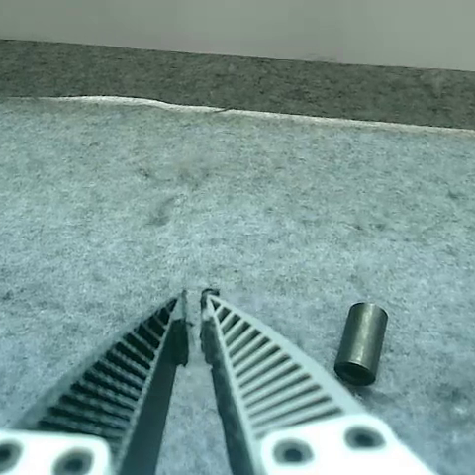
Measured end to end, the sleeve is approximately 3.9 centimetres.
